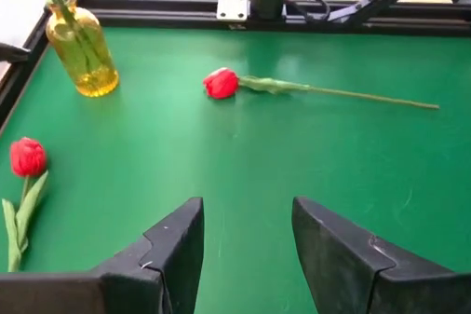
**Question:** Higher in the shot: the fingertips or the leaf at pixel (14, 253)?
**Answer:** the fingertips

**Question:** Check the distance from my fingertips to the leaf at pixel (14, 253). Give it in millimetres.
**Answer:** 302mm

